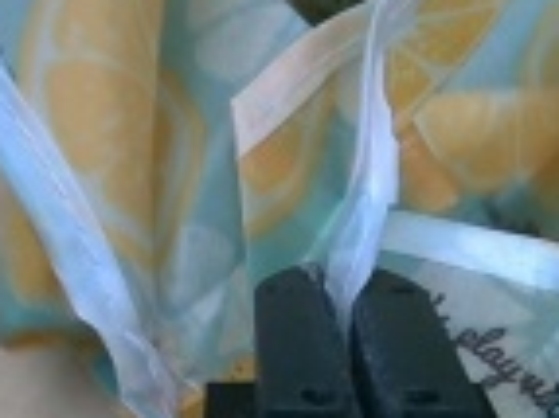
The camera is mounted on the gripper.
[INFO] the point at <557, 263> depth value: 13.0 cm
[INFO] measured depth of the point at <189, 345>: 15.6 cm
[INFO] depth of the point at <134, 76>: 15.6 cm
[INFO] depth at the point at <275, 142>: 14.5 cm
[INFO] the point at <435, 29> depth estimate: 15.9 cm
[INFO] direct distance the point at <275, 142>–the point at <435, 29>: 3.9 cm
